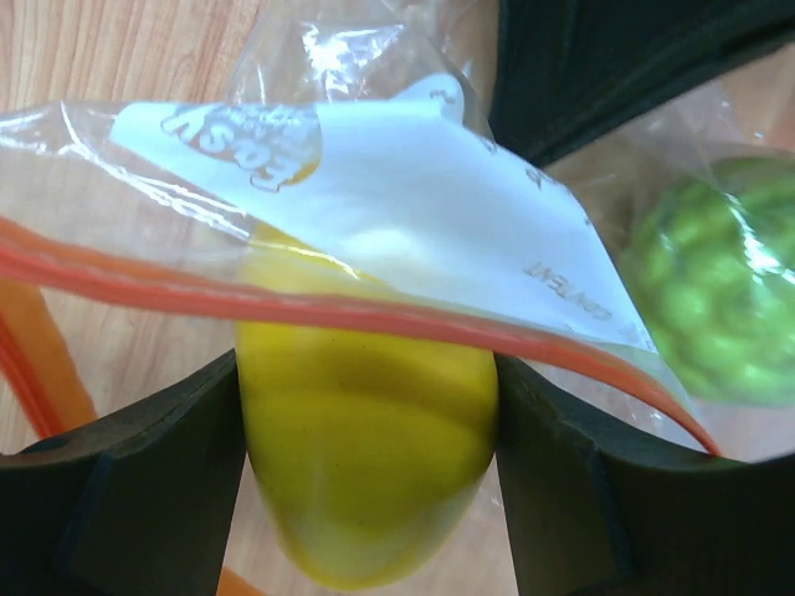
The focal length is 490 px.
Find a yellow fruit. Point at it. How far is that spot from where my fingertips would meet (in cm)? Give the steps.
Where the fingertips would meet: pixel (372, 358), depth ≈ 14.9 cm
Yellow fruit: pixel (370, 427), depth ≈ 9.9 cm
Forward = object depth − fingertip depth = 9.9 − 14.9 = -5.0 cm
Right of the fingertips ≈ 0.2 cm
Down from the fingertips ≈ 0.8 cm
Total distance = √(forward² + right² + down²) = √((-5.0)² + 0.2² + 0.8²) = 5.1 cm
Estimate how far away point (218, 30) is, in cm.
14.9
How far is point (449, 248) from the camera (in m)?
0.099
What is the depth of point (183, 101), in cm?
15.3
